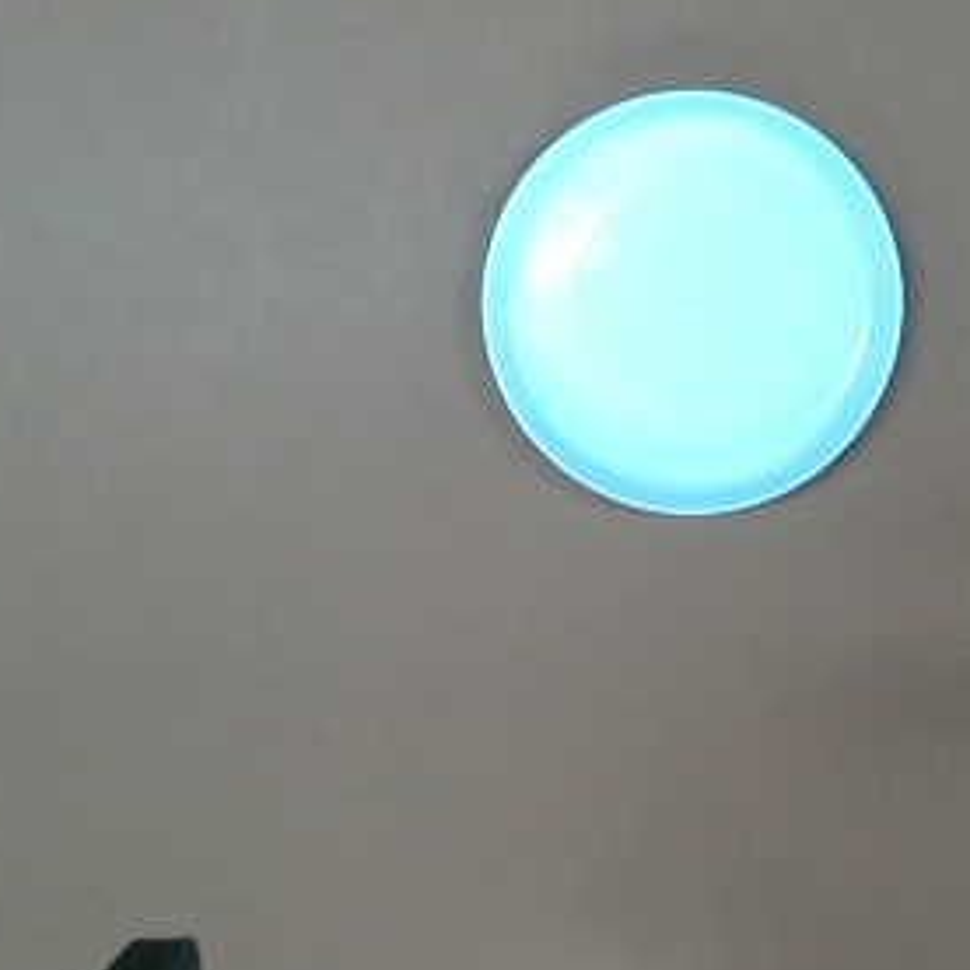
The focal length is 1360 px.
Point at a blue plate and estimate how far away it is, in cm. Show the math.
Location: (695, 267)
Endpoints: (693, 92), (693, 513)
Size in the image = 513 - 92 = 421 px
Real size ≈ 18.4 cm
Depth = focal length * real size / size in the image = 1360 * 18.4 / 421 = 59.4 cm
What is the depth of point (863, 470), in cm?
62.2
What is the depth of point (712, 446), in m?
0.62
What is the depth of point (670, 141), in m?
0.59
